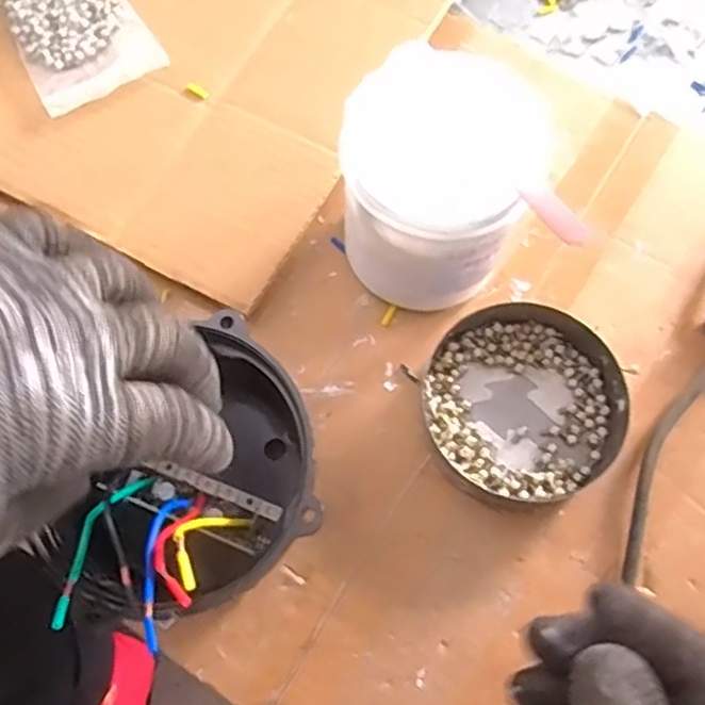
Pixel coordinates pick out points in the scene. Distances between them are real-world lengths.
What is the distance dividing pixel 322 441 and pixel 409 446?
0.157 ft

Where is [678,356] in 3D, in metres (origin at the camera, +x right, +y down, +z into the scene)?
(0.188, 0.002, 0.413)

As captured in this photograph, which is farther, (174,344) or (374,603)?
(374,603)

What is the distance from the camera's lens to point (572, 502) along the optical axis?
38.2cm

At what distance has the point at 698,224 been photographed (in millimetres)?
438

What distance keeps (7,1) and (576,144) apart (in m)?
0.380

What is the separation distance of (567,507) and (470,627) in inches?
3.23

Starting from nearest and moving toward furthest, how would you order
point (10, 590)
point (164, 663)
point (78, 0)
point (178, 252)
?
point (178, 252) → point (78, 0) → point (10, 590) → point (164, 663)

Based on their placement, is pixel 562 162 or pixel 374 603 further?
pixel 562 162

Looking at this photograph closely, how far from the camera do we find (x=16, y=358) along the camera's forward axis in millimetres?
205

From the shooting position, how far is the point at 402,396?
401 mm

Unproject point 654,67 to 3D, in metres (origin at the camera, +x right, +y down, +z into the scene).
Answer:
(0.207, -0.195, 0.490)

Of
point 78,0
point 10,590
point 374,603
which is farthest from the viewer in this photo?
point 10,590

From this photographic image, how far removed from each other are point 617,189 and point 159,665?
721 mm

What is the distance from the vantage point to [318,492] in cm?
38.0

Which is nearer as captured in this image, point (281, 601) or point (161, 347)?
point (161, 347)

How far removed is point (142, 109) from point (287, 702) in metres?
0.352

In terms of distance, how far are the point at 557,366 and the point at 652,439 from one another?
0.206ft

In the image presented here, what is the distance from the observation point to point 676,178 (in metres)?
0.450

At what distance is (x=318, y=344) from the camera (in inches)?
16.31

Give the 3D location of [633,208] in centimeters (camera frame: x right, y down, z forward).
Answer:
(17.4, -8.9, 44.3)

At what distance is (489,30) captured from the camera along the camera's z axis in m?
0.500

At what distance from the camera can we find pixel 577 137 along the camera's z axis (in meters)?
0.462
